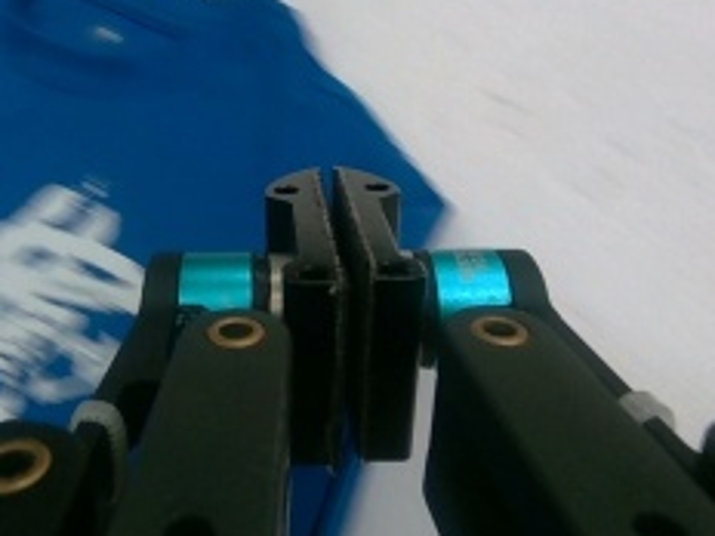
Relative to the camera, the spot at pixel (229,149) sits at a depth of 8.3 inches.
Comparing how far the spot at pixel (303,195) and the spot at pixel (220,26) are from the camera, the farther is the spot at pixel (220,26).
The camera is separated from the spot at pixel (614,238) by 7.6 inches.
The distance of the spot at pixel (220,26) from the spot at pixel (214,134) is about 2.0 inches.
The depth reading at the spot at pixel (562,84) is 8.6 inches.
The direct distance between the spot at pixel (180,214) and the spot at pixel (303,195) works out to 4.0 inches.
